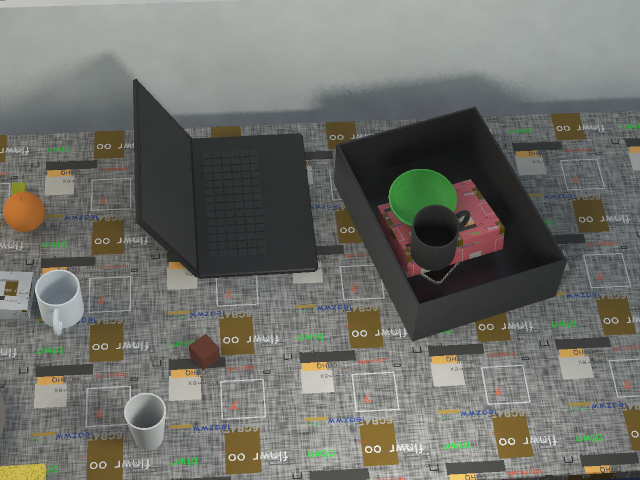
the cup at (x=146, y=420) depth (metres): 2.31
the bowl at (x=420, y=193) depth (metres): 2.55
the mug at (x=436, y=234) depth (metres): 2.47
